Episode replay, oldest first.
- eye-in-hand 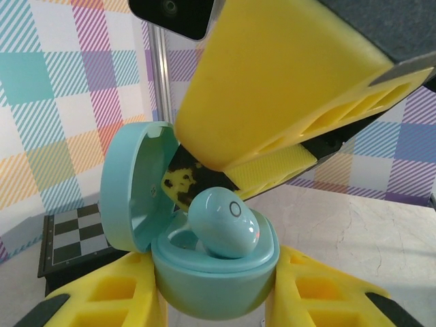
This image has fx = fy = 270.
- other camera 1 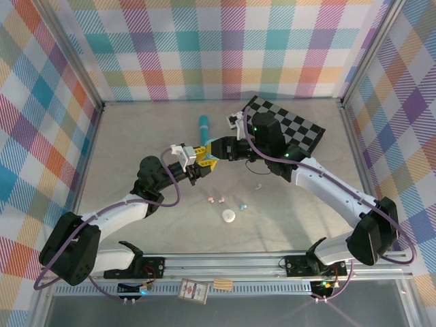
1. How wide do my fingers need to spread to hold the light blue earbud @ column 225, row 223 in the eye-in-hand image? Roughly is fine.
21 millimeters
